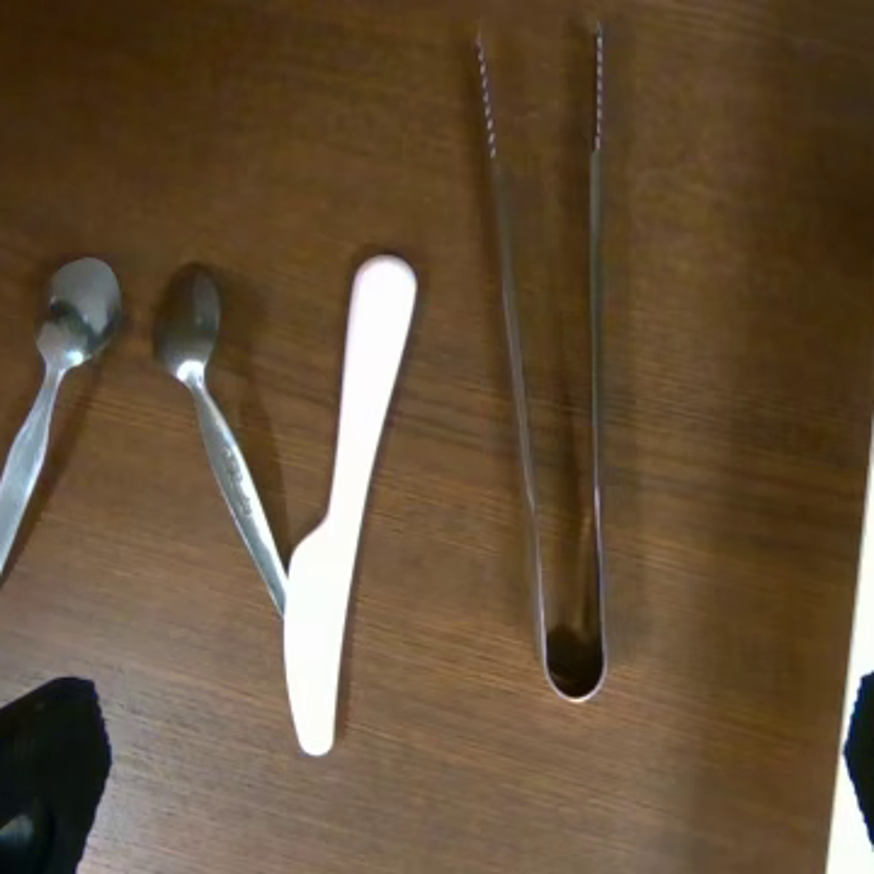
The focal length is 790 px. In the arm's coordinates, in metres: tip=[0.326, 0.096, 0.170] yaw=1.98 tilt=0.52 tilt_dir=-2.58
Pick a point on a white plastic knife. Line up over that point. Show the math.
White plastic knife: pixel (321, 566)
Going straight down, the gripper lands at: (524, 567)
Offset right in the picture ≈ -0.071 m
Offset up in the picture ≈ -0.001 m
Picture right, in the arm's axes = (cos(yaw), sin(yaw)) = (cos(1.98), sin(1.98)) = (-0.398, 0.917)
Picture up, in the arm's axes = (-sin(yaw), cos(yaw)) = (-0.917, -0.398)
Move = offset right · picture right + offset up · picture up = -0.071 · (-0.398, 0.917) + (-0.001) · (-0.917, -0.398) = (0.029, -0.065) m
Goal = tip + move = (0.326, 0.096) + (0.029, -0.065) = (0.355, 0.031) m
Length of the move = √(0.029² + (-0.065)²) = 0.071 m
Lined up to begin with (within 0.02 m)? 0.071 ≥ 0.02, so no
